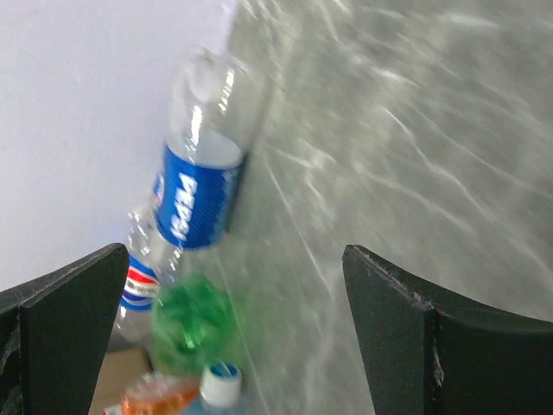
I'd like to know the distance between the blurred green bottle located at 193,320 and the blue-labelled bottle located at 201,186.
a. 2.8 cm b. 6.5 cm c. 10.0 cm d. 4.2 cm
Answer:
c.
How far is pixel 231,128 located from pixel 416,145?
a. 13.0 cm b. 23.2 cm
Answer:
a.
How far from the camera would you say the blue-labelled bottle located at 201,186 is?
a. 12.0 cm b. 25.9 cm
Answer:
b.
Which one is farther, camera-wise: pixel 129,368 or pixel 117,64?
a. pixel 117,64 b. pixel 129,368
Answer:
b.
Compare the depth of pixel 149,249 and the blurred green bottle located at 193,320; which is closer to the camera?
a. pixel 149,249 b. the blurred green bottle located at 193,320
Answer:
b.
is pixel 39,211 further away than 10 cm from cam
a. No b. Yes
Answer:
b.
